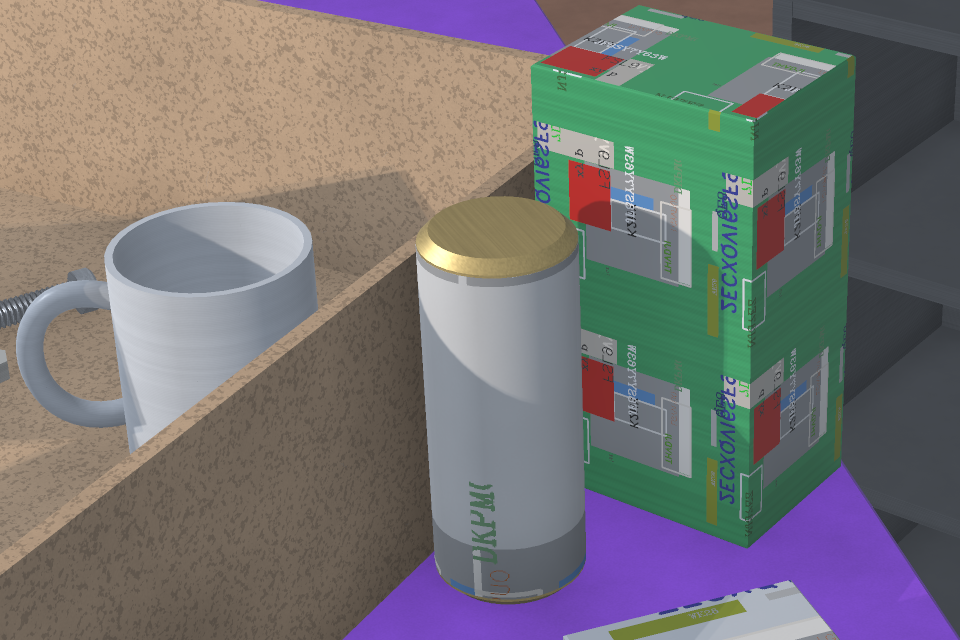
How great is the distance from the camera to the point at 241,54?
3.321 ft

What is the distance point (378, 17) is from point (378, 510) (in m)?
0.543

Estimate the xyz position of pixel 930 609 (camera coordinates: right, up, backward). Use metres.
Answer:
(0.152, -0.098, -0.811)

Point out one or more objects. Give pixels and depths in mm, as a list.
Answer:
- can [503,397]: 779 mm

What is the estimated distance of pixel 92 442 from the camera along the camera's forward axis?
92.3 centimetres

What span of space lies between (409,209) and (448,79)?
0.067 m

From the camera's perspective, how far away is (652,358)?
2.743ft

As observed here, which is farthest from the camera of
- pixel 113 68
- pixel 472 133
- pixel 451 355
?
pixel 113 68

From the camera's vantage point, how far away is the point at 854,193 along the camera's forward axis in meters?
2.027

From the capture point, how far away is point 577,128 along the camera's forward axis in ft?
2.669

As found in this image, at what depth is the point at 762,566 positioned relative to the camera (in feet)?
2.746

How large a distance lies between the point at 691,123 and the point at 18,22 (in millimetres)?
407

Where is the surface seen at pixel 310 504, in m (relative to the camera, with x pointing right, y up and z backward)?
(-0.055, -0.059, -0.772)

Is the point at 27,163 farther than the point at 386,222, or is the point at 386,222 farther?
the point at 27,163

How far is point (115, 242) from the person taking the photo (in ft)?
2.879

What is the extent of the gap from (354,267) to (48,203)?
0.551 feet

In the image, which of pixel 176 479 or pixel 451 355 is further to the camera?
pixel 451 355

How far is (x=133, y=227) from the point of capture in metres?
0.888
